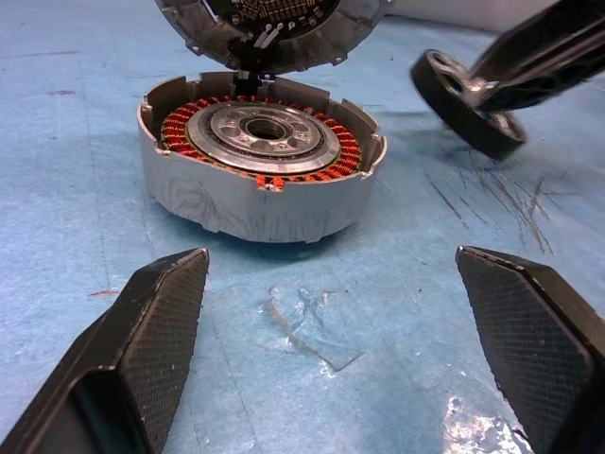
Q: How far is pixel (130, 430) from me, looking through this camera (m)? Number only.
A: 0.063
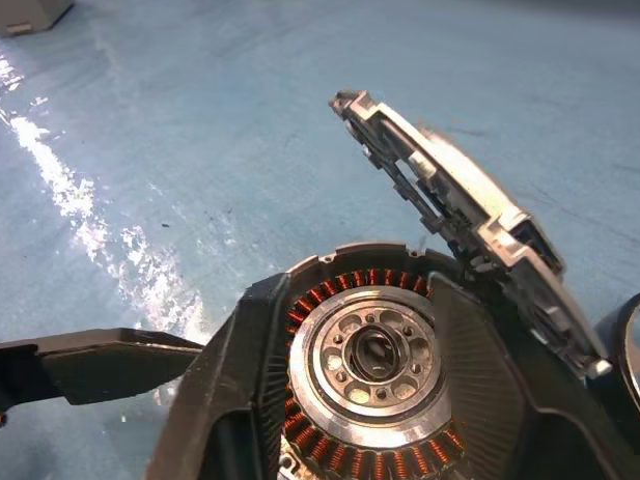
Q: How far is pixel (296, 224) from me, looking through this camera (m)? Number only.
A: 0.230
